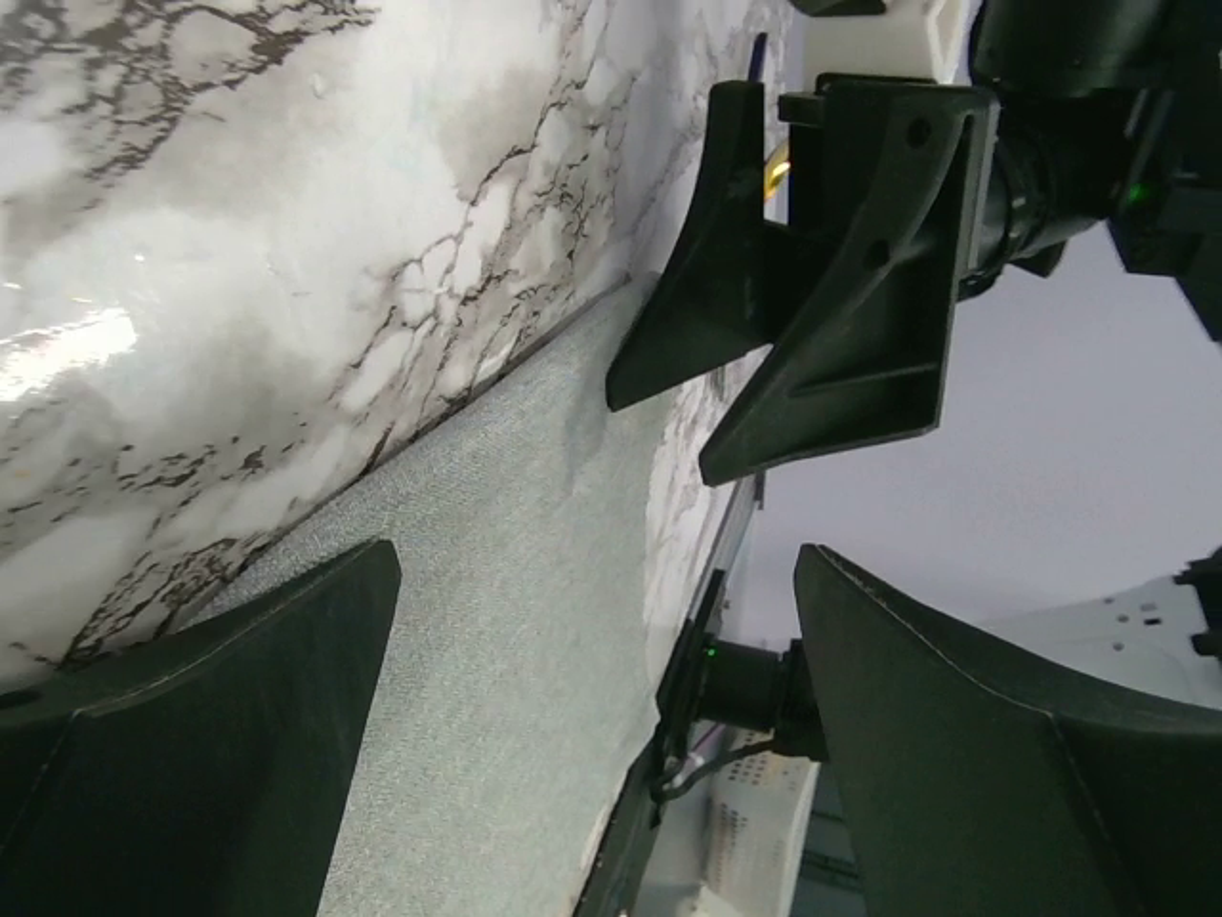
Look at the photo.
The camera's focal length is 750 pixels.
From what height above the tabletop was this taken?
87 millimeters
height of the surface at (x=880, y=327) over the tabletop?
93 millimeters
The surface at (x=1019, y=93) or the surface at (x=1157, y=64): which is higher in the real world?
the surface at (x=1157, y=64)
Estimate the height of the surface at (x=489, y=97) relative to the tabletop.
0 millimeters
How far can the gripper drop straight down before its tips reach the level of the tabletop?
42 millimeters
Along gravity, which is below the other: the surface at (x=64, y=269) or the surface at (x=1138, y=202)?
the surface at (x=64, y=269)
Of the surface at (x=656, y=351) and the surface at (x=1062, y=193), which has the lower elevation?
the surface at (x=656, y=351)
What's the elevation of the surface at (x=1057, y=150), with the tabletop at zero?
144 millimeters
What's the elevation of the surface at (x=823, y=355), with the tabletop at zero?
77 millimeters
